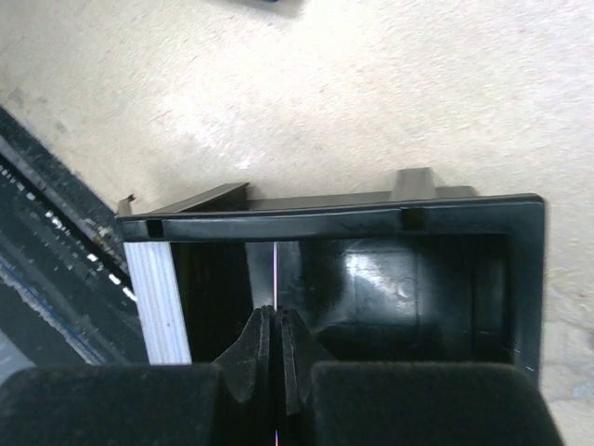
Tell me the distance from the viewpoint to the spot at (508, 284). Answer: 121 millimetres
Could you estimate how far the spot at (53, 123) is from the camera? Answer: 241 millimetres
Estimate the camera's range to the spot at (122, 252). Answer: 252 millimetres
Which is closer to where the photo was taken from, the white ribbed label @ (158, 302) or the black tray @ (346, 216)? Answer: the black tray
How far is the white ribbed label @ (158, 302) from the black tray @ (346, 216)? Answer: 104 millimetres
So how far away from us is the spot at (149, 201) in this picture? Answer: 236 millimetres
